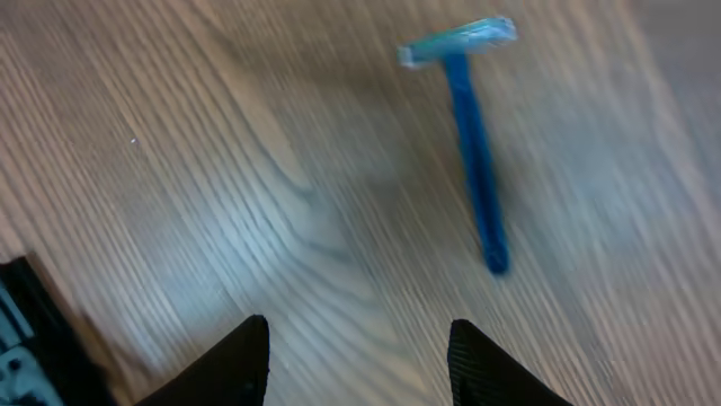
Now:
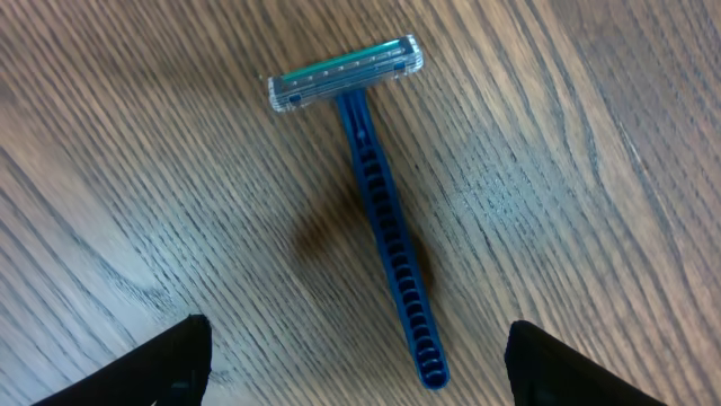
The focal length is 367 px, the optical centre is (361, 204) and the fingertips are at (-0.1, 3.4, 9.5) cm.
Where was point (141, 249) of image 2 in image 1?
[303, 163]
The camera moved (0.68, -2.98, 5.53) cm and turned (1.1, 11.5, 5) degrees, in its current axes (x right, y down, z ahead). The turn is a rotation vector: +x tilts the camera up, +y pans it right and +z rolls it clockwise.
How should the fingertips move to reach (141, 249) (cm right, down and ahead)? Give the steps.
Same point in image 1: (303, 163)
Lens distortion: small
With the camera's turn undone = (303, 163) rotated by (-1.1, -11.5, -5) degrees = (221, 177)
Shift in x = 221 - 141 = 80 px
Pixels from centre = 221 - 361 = -140 px
Depth = (focal length × move right - pixels from centre × move ahead) / shift = (367 × 0.68 - (-140) × 5.53) / 80 = (249.56 - (-774.2)) / 80 = 1023.76 / 80 = 12.8 cm
Right of the camera = (x - centre x) × depth / focal length = (141 - 361) × 12.8 / 367 = -7.7 cm
Down from the camera = (y - centre y) × depth / focal length = (249 - 204) × 12.8 / 367 = 1.6 cm
From the fingertips = (right, down, depth) - fingertips = (-7.7, 1.6, 12.8) - (-0.1, 3.4, 9.5) = (-7.6, -1.8, 3.3) cm
Between the fingers? no
